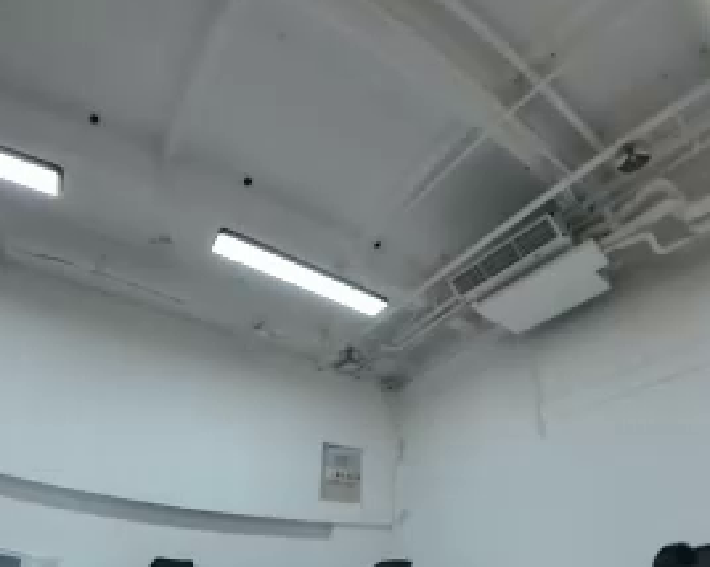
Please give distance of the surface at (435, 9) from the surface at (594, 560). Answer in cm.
Somewhere around 326.6 cm.
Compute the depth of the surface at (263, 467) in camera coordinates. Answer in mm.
Depth: 3090 mm.
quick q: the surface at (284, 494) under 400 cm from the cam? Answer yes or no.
Yes.
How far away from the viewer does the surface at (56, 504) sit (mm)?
It's roughly 2257 mm from the lens.
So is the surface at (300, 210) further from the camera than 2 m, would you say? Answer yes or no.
Yes.
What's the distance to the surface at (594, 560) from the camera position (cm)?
Approximately 180.2 cm.
